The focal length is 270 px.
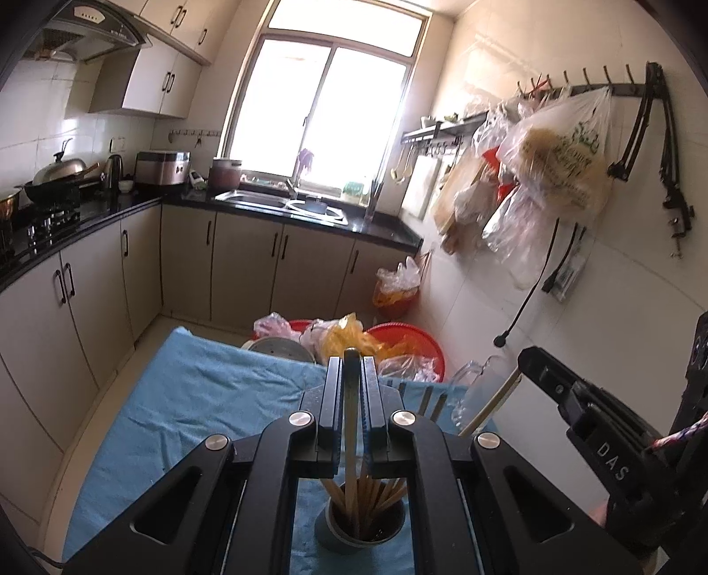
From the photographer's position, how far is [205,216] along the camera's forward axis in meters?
1.237

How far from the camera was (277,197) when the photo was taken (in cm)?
161.1

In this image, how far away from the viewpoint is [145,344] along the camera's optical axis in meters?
1.231

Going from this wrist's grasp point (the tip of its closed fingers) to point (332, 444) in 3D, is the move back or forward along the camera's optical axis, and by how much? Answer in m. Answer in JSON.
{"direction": "back", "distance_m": 0.056}

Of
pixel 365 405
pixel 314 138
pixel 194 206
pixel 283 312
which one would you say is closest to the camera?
pixel 365 405

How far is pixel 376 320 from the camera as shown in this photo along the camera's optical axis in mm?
1502

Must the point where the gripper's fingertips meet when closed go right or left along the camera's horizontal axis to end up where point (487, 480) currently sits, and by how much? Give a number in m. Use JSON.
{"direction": "right", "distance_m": 0.036}

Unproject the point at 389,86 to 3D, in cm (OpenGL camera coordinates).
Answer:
(26.9, 150.3, -152.5)

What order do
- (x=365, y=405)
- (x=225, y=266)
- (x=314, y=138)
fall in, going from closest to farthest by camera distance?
(x=365, y=405) < (x=225, y=266) < (x=314, y=138)

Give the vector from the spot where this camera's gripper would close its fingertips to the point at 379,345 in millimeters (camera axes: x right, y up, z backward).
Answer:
(98, -143, -815)

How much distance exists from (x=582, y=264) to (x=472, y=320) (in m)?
0.457

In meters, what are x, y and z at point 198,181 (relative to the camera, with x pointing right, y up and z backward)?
(-1.017, 0.749, -1.482)

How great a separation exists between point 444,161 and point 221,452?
1.481 metres

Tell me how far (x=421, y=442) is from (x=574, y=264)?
641mm

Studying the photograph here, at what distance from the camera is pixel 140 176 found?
41.35 inches

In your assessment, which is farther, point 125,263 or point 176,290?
point 176,290

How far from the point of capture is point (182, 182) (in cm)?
126.1

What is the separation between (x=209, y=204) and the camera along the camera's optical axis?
1.216 meters

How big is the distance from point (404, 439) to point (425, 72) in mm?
2143

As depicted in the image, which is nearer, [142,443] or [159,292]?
[142,443]

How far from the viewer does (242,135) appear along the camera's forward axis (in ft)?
5.310

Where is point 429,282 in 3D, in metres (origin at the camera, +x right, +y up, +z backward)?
(0.361, 0.057, -1.233)

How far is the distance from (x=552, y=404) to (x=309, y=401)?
2.074ft

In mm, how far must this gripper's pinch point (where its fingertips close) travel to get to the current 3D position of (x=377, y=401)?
39

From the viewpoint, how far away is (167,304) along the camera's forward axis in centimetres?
145.8

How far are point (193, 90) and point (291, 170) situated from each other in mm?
1022

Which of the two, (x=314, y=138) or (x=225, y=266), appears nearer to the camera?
(x=225, y=266)
